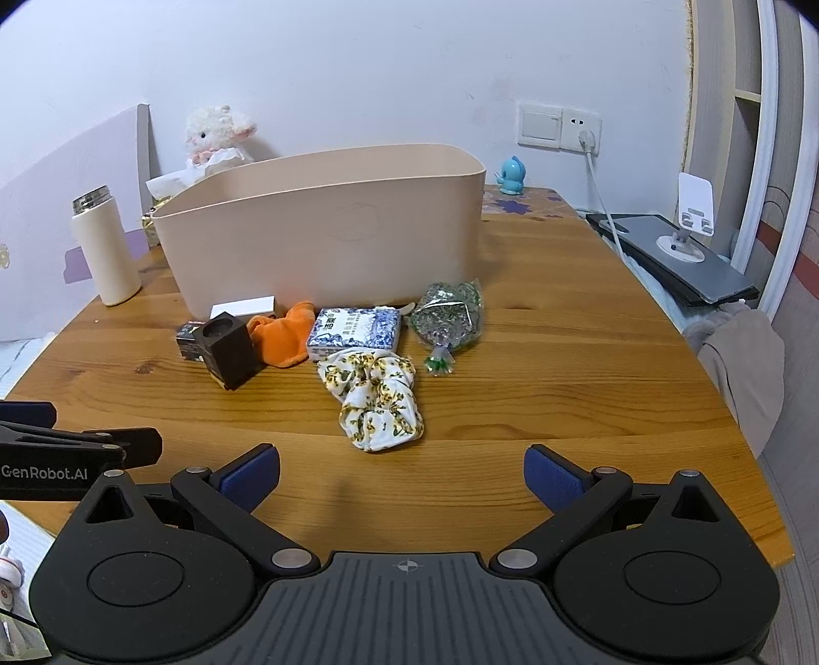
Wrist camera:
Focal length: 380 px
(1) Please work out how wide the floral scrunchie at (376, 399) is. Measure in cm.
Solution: 4.8 cm
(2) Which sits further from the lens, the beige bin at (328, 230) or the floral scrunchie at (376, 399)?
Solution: The beige bin
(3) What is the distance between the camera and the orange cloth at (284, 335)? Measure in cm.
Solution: 28.3 cm
